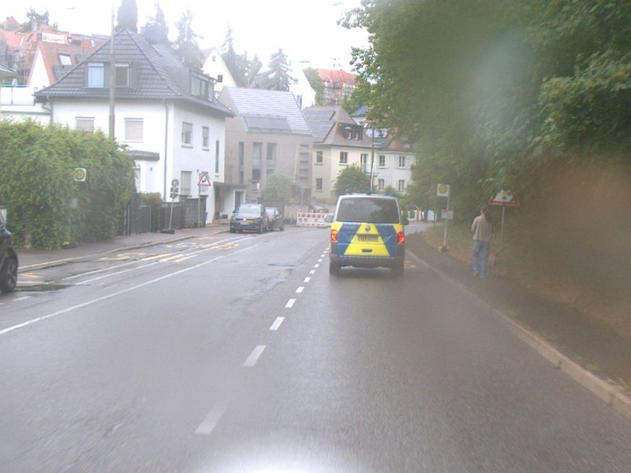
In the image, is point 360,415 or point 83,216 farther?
point 83,216

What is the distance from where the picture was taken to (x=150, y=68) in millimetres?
61245

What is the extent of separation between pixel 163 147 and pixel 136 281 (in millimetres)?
40081

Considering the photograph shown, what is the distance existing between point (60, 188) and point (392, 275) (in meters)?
12.9

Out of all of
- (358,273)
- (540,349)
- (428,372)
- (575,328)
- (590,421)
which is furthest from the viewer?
(358,273)

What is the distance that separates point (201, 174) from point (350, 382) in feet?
165

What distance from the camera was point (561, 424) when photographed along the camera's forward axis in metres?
7.38

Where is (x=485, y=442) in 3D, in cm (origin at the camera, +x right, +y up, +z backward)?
(117, -135, -679)

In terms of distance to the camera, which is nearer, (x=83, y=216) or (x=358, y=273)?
(x=358, y=273)

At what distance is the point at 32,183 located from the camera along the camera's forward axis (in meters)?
31.1

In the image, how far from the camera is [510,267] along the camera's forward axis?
23.7m

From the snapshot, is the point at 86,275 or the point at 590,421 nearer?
the point at 590,421

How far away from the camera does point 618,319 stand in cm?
1328

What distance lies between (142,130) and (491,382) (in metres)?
53.4

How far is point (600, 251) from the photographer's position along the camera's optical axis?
20823 millimetres

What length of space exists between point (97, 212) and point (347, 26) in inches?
455

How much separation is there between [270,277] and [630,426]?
644 inches

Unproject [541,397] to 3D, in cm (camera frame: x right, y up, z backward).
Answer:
(196, -133, -851)

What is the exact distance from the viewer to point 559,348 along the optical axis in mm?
10539

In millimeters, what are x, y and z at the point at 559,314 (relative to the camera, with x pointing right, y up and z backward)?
(3547, -1078, -14259)

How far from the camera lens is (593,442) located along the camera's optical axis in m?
6.87

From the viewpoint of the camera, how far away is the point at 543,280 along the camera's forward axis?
19.2 metres

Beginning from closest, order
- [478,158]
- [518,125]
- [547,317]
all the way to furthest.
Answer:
[547,317]
[518,125]
[478,158]
